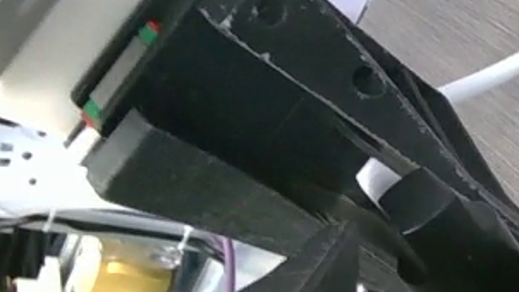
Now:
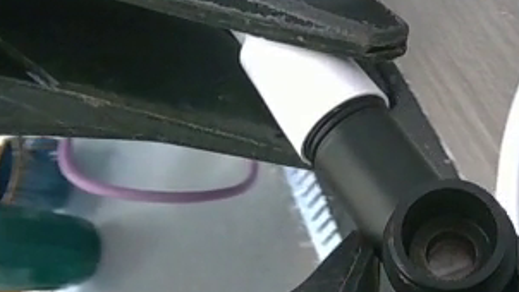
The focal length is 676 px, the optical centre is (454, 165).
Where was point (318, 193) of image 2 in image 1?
out of view
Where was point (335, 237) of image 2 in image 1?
out of view
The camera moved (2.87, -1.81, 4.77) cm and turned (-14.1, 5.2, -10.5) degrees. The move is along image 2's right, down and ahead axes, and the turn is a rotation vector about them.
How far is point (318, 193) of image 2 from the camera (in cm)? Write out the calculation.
Match in image 1: out of view, so can't triangulate
Depth by eye: about 48.4 cm
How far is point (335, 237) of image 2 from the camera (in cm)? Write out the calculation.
Match in image 1: out of view, so can't triangulate
Depth by eye: about 46.4 cm
